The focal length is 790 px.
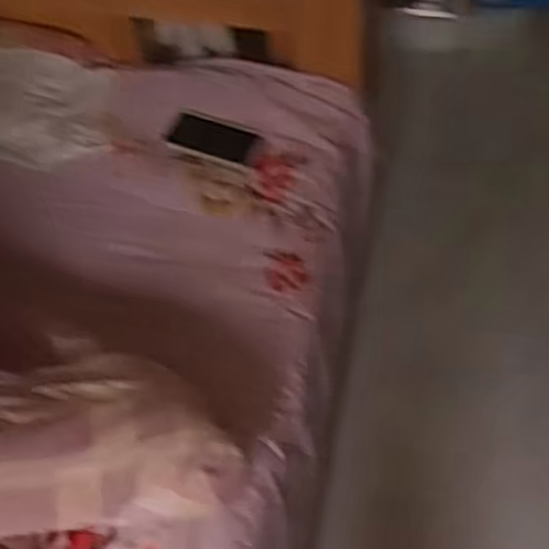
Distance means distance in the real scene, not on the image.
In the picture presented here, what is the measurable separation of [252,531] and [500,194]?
0.981 m

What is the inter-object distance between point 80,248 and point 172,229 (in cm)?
14.9

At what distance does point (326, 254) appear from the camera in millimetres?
1337

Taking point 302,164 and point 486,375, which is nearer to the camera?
point 302,164

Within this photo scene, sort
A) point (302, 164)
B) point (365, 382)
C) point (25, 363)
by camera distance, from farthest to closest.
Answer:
point (365, 382) → point (302, 164) → point (25, 363)

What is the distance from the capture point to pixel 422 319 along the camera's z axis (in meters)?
1.647

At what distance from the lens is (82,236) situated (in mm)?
1284

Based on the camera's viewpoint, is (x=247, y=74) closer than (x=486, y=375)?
Yes

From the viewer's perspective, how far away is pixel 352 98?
1475mm

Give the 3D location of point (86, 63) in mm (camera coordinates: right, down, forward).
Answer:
(-323, -369, 1513)

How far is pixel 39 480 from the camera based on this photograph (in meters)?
0.863

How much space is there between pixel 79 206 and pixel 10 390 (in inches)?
19.04

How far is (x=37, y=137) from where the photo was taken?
1.486 meters

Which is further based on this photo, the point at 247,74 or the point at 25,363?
the point at 247,74

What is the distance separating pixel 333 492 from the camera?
4.919 ft

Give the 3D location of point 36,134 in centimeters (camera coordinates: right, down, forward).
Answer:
(-40.4, -23.9, 148.6)

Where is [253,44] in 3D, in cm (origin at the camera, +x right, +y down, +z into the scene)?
(-2.9, -41.1, 148.5)

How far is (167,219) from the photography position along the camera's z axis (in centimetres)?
133.7

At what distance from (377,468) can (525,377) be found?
37.7 cm

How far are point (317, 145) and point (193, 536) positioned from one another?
0.727m

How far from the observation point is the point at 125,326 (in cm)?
121.1

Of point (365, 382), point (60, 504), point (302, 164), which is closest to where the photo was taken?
point (60, 504)

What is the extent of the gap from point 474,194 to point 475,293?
21.6 cm
